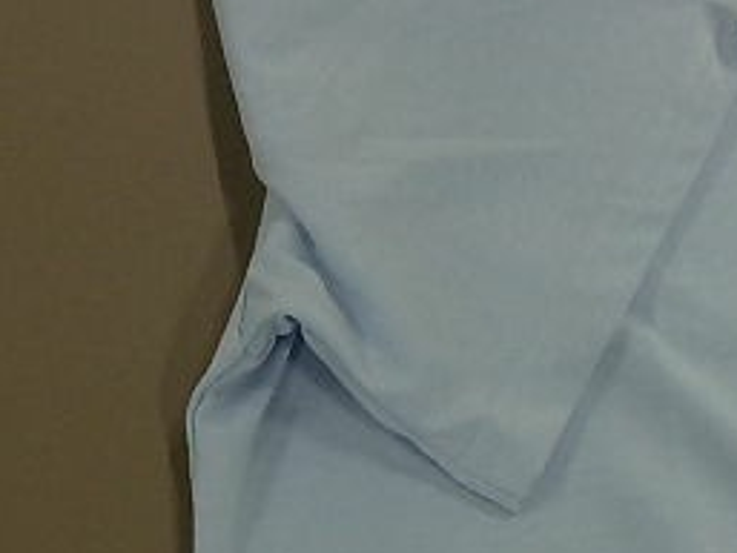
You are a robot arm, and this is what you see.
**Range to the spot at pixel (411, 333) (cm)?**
approximately 36.5 cm

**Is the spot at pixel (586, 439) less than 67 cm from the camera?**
yes

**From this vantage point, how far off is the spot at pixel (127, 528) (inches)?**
approximately 12.9 in

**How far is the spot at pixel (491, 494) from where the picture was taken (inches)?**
approximately 13.6 in

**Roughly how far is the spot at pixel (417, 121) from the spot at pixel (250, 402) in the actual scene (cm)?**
approximately 10.2 cm

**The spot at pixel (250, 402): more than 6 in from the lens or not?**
yes

